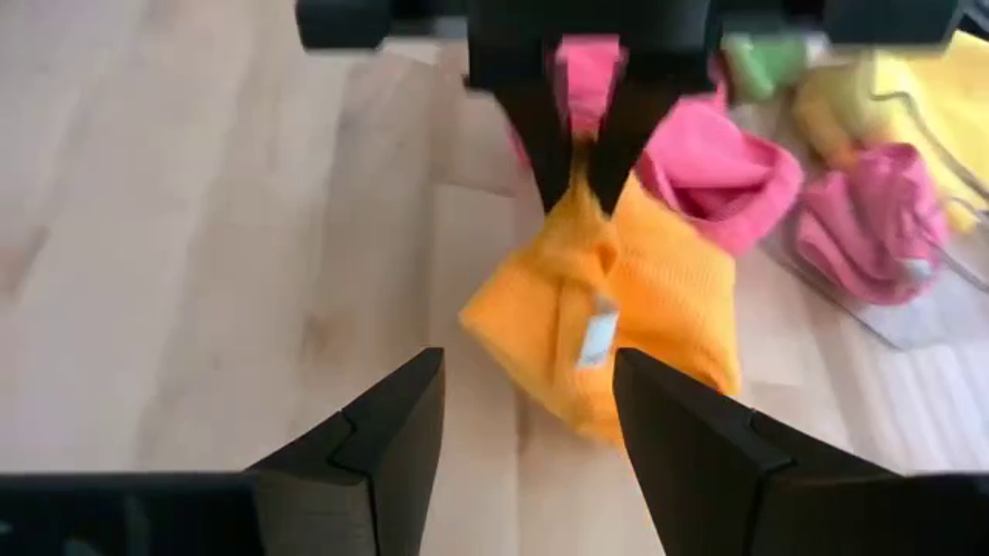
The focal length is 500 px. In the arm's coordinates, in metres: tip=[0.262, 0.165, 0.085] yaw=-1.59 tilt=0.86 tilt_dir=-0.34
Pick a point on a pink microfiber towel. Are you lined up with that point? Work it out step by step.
Pink microfiber towel: at (870, 218)
Where the gripper would land if lowered vertically: (426, 435)
Gap right in the picture ≈ 0.266 m
Gap up in the picture ≈ 0.139 m
Picture right, in the arm's axes = (cos(yaw), sin(yaw)) = (cos(-1.59), sin(-1.59)) = (-0.019, -1.000)
Picture up, in the arm's axes = (-sin(yaw), cos(yaw)) = (1.000, -0.019)
Move = gap right × picture right + gap up × picture up = 0.266 × (-0.019, -1.000) + 0.139 × (1.000, -0.019) = (0.134, -0.269) m
Target = tip + move = (0.262, 0.165) + (0.134, -0.269) = (0.396, -0.104) m
Length of the move = √(0.134² + (-0.269)²) = 0.301 m
Lined up (within 0.02 m)? 0.301 ≥ 0.02, so no
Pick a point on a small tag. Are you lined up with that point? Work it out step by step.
Small tag: at (603, 325)
Where the gripper would land if lowered vertically: (426, 435)
Gap right in the picture ≈ 0.043 m
Gap up in the picture ≈ 0.030 m
Picture right, in the arm's axes = (cos(yaw), sin(yaw)) = (cos(-1.59), sin(-1.59)) = (-0.019, -1.000)
Picture up, in the arm's axes = (-sin(yaw), cos(yaw)) = (1.000, -0.019)
Move = gap right × picture right + gap up × picture up = 0.043 × (-0.019, -1.000) + 0.030 × (1.000, -0.019) = (0.029, -0.044) m
Target = tip + move = (0.262, 0.165) + (0.029, -0.044) = (0.291, 0.121) m
Length of the move = √(0.029² + (-0.044)²) = 0.053 m
Lined up (within 0.02 m)? 0.053 ≥ 0.02, so no
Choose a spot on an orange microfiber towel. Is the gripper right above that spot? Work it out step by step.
Orange microfiber towel: at (634, 260)
Where the gripper would land if lowered vertically: (426, 435)
Gap right in the picture ≈ 0.062 m
Gap up in the picture ≈ 0.058 m
Picture right, in the arm's axes = (cos(yaw), sin(yaw)) = (cos(-1.59), sin(-1.59)) = (-0.019, -1.000)
Picture up, in the arm's axes = (-sin(yaw), cos(yaw)) = (1.000, -0.019)
Move = gap right × picture right + gap up × picture up = 0.062 × (-0.019, -1.000) + 0.058 × (1.000, -0.019) = (0.057, -0.063) m
Target = tip + move = (0.262, 0.165) + (0.057, -0.063) = (0.319, 0.102) m
Length of the move = √(0.057² + (-0.063)²) = 0.085 m
Lined up (within 0.02 m)? 0.085 ≥ 0.02, so no
